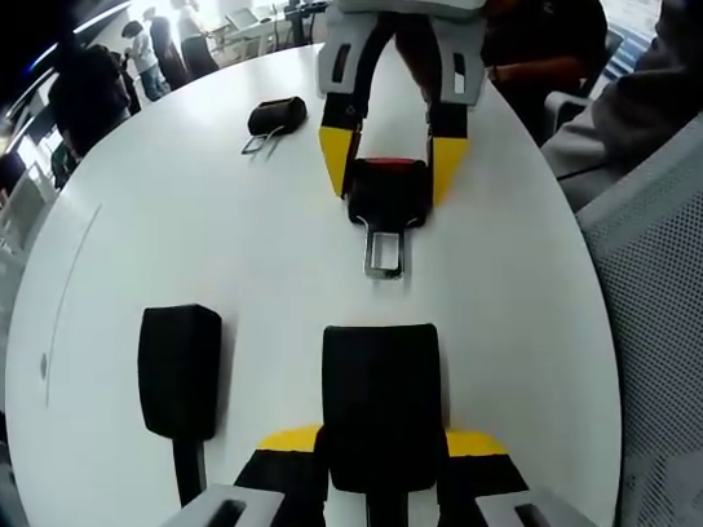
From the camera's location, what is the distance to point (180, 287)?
169 mm

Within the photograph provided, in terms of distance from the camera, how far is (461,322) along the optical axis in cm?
13.5

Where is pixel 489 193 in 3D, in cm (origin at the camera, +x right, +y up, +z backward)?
(9.8, 5.4, -17.7)

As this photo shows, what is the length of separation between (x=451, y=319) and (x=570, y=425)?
98 millimetres

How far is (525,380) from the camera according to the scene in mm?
114

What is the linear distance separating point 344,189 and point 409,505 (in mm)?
189

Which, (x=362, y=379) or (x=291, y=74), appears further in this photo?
(x=291, y=74)

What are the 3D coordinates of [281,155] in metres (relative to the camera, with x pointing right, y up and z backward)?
(-0.062, 0.095, -0.221)

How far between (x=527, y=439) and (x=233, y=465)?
0.526 ft

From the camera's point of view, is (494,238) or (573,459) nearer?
(573,459)

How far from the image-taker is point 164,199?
224 mm

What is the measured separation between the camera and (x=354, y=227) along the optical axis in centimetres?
17.2

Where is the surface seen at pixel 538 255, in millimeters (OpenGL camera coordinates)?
(120, 9, -149)

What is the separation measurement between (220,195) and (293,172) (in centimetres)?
6.6

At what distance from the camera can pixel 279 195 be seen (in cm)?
19.6

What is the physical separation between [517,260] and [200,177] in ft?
0.897

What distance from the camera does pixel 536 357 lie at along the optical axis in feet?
0.389

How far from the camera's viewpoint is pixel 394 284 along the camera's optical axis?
5.90 inches

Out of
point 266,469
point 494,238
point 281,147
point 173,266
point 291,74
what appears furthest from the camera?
point 291,74

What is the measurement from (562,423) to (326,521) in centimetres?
13.8

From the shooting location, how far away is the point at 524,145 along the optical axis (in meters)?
0.205

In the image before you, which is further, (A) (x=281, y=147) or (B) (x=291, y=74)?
(B) (x=291, y=74)

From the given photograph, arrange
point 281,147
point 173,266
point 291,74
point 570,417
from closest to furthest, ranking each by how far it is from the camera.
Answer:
point 570,417
point 173,266
point 281,147
point 291,74
